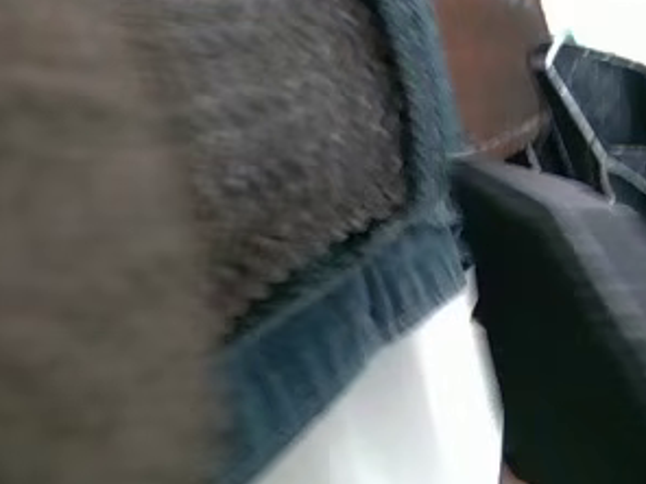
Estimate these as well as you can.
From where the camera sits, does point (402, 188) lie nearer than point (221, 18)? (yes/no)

No

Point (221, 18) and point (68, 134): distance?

0.021 meters

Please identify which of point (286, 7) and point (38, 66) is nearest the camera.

Point (38, 66)

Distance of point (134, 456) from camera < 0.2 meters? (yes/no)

Yes

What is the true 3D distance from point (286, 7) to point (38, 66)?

0.030 meters

